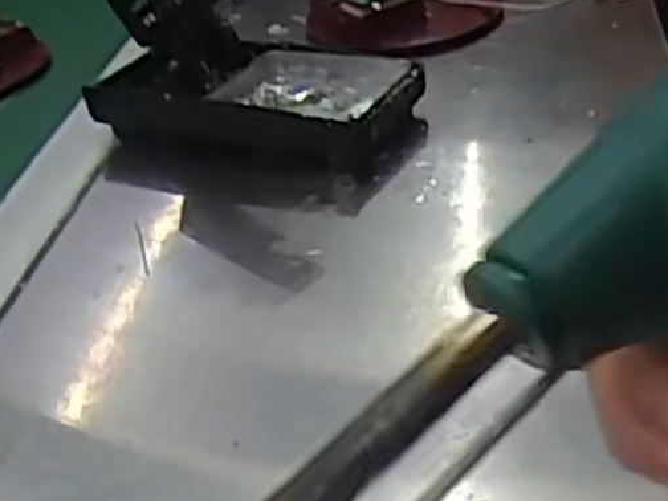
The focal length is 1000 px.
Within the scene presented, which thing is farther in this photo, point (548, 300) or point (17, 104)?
point (17, 104)

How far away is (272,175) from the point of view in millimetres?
511

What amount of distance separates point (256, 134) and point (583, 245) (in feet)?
1.060

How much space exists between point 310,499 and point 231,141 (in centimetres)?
34.5

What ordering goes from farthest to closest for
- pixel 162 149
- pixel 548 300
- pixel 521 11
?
pixel 521 11 > pixel 162 149 > pixel 548 300

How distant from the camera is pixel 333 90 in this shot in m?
0.541

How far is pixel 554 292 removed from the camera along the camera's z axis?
0.199 metres

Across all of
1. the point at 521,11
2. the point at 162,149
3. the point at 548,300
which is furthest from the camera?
the point at 521,11

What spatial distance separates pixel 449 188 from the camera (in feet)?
1.506

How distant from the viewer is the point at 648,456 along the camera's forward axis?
227mm

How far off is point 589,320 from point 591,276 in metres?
0.011

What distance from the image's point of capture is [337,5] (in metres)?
0.635

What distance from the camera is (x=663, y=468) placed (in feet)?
0.748

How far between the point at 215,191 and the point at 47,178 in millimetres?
84

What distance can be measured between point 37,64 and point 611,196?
545 millimetres

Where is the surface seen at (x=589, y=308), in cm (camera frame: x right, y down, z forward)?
(5.3, 1.2, 20.4)

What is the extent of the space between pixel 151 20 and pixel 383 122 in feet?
0.454

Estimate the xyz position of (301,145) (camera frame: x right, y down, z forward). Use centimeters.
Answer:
(-1.5, -5.1, 49.3)

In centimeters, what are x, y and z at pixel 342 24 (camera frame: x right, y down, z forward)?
(0.6, -13.9, 62.2)

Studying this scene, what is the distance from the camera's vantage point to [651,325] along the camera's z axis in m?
0.211

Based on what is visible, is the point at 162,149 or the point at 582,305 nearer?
the point at 582,305

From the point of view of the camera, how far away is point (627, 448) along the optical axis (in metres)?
0.227
